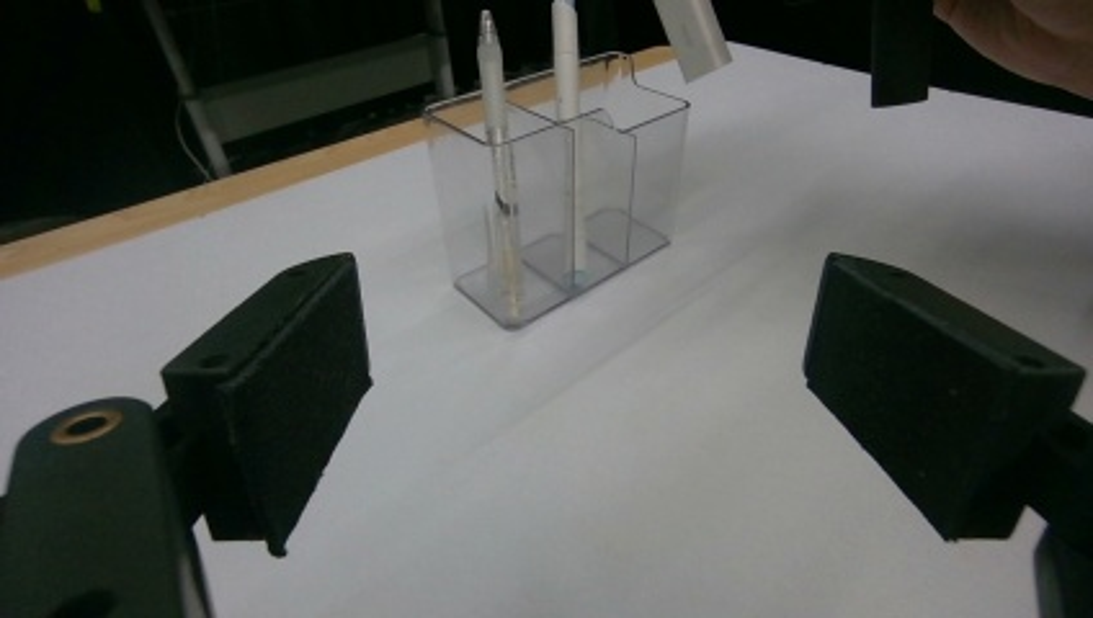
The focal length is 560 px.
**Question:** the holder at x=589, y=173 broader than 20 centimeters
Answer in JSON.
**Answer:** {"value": false}

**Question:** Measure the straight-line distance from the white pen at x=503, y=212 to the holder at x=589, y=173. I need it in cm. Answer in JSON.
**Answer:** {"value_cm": 4.8}

